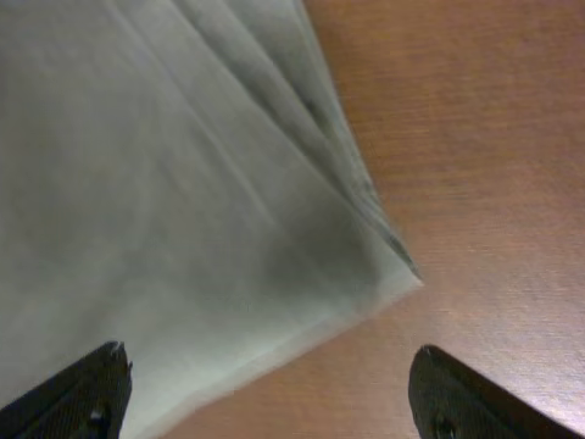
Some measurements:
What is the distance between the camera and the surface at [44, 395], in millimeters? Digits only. 63
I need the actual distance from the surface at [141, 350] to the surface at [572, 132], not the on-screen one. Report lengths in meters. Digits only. 0.185
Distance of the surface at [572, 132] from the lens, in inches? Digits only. 5.4
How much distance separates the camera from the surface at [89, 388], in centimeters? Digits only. 7.2
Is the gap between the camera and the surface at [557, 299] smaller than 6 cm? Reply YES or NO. NO
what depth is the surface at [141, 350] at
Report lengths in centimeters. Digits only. 16.9
